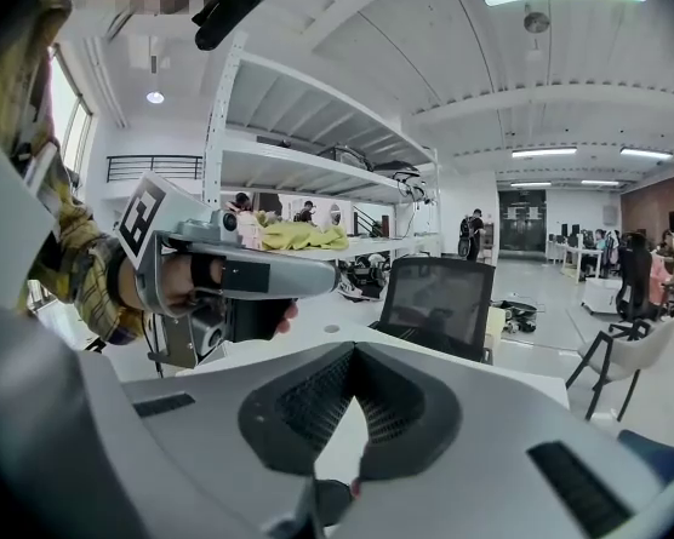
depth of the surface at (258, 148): 55.6 centimetres
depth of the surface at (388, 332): 81.9 centimetres
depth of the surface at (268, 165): 71.8 centimetres
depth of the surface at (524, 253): 369.4 centimetres
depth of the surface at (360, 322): 91.3 centimetres
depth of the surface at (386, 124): 98.3 centimetres
